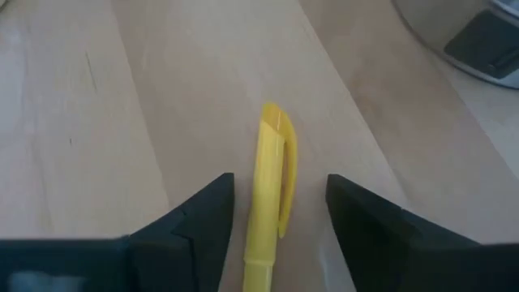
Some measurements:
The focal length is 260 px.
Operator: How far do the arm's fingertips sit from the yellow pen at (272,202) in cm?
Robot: about 1.2 cm
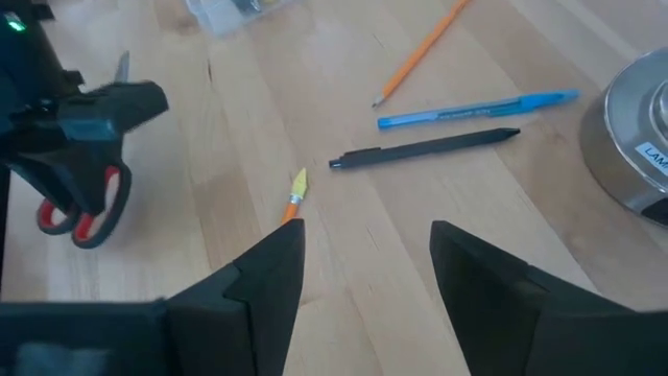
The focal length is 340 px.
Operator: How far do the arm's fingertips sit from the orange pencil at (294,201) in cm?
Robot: about 15.9 cm
